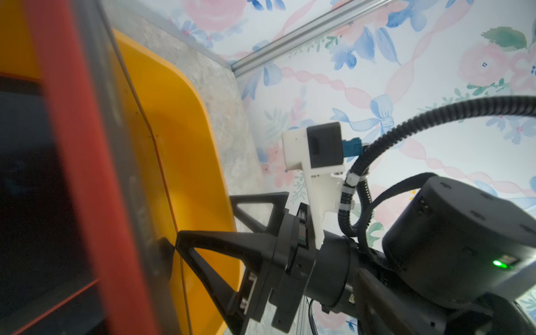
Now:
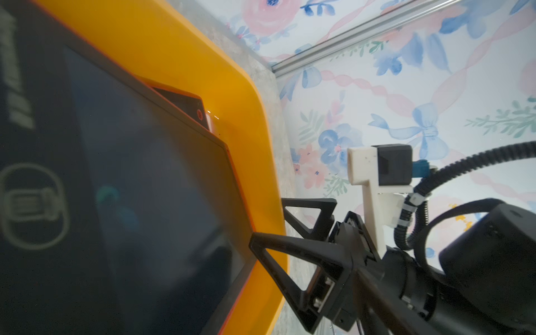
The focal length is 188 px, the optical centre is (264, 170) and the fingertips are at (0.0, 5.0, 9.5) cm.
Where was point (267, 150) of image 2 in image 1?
[209, 142]
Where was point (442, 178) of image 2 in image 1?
[373, 154]
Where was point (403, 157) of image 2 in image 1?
[332, 135]
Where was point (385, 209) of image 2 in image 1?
[324, 194]
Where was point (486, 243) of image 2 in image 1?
[419, 220]
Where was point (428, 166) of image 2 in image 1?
[360, 143]
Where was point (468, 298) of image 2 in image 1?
[406, 281]
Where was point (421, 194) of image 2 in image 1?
[357, 174]
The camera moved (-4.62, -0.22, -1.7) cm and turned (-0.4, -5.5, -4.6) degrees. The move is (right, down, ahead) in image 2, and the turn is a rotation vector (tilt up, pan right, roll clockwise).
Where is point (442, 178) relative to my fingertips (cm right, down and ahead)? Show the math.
Match in image 1: (373, 154)
Lens distortion: small
Without the rotation = (373, 154) rotated by (0.4, 5.5, 4.6) degrees = (400, 162)
Parallax in x = 400 - 442 = -42 px
Pixels from centre = 400 - 264 = 136 px
Depth = (focal length * move right - pixels from centre * move ahead) / parallax = (188 * (-4.62) - 136 * (-1.7)) / (-42) = (-868.56 - (-231.2)) / (-42) = -637.36 / (-42) = 15.2 cm
Right of the camera = (x - centre x) * depth / focal length = (442 - 264) * 15.2 / 188 = 14.4 cm
Down from the camera = (y - centre y) * depth / focal length = (178 - 170) * 15.2 / 188 = 0.6 cm
Offset = (right, down, depth) - fingertips = (14.4, 0.6, 15.2) - (0.0, 5.0, 9.5) = (14.4, -4.4, 5.7) cm
Is that point where the fingertips would close? no
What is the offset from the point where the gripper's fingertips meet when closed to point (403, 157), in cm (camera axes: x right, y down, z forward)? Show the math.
Match in image 1: (332, 135)
Lens distortion: small
Without the rotation = (332, 135) rotated by (0.4, 5.5, 4.6) degrees = (356, 139)
Parallax in x = 356 - 403 = -47 px
Pixels from centre = 356 - 264 = 92 px
Depth = (focal length * move right - pixels from centre * move ahead) / parallax = (188 * (-4.62) - 92 * (-1.7)) / (-47) = (-868.56 - (-156.4)) / (-47) = -712.16 / (-47) = 15.2 cm
Right of the camera = (x - centre x) * depth / focal length = (403 - 264) * 15.2 / 188 = 11.2 cm
Down from the camera = (y - centre y) * depth / focal length = (157 - 170) * 15.2 / 188 = -1.1 cm
Offset = (right, down, depth) - fingertips = (11.2, -1.1, 15.2) - (0.0, 5.0, 9.5) = (11.2, -6.1, 5.7) cm
Is that point where the fingertips would close? no
